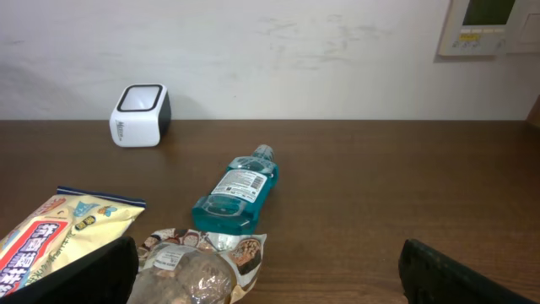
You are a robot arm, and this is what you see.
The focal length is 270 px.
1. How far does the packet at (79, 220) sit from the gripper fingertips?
28.6 cm
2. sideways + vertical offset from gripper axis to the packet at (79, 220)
left: 20.4 cm and down: 11.9 cm
